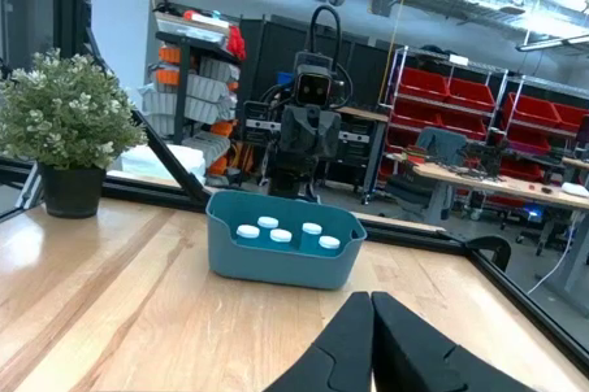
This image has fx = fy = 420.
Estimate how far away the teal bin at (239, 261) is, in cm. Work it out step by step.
Actual size ≈ 18.3 cm
Edges: (208, 230), (357, 253)
Apparent size = √((357 − 208)² + (253 − 230)²) = 151 px
Depth = focal length × actual size / apparent size = 420 × 18.3 / 151 = 50.9 cm
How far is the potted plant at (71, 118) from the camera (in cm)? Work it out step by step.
Actual size ≈ 16.0 cm
Edges: (28, 160), (115, 78)
Apparent size = √((115 − 28)² + (160 − 78)²) = 120 px
Depth = focal length × actual size / apparent size = 420 × 16.0 / 120 = 56.0 cm
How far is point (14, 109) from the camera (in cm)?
50.0
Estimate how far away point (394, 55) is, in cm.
452.7
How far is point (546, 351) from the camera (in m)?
0.509
